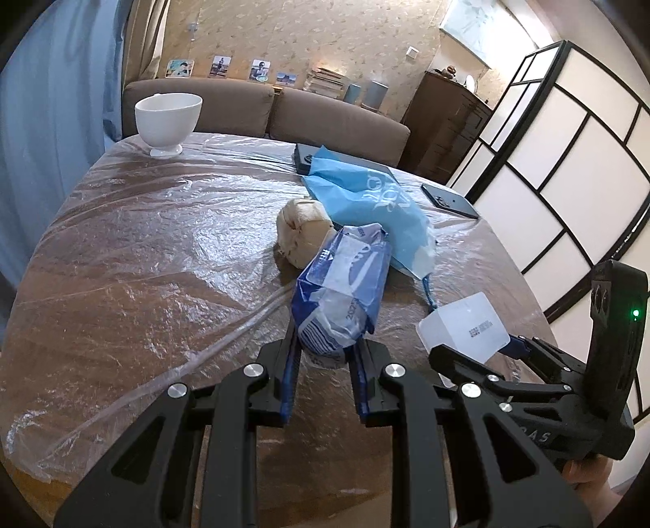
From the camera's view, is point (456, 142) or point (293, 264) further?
point (456, 142)

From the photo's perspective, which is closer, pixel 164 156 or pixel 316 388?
pixel 316 388

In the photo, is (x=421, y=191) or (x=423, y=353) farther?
(x=421, y=191)

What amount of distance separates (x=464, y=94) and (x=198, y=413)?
76.94 inches

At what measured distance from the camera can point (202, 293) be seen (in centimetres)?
15.9

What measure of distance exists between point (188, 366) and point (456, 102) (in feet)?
6.318

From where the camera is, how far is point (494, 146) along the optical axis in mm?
1030

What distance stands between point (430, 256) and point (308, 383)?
160 mm

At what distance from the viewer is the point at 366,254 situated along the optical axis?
89 mm

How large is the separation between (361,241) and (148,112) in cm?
26.7

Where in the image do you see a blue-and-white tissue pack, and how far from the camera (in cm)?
(341, 293), 7.7 cm

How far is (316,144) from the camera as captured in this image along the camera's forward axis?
1.445 metres

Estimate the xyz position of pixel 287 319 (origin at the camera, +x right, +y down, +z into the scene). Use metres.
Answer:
(-0.025, 0.038, 0.171)

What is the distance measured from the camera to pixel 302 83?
1.359 m

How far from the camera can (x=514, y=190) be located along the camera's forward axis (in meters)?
0.875

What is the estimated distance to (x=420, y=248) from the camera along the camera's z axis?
0.719 ft

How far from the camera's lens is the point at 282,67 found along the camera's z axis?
124.5cm

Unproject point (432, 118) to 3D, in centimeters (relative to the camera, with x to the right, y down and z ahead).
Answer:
(79.7, -107.3, 146.9)
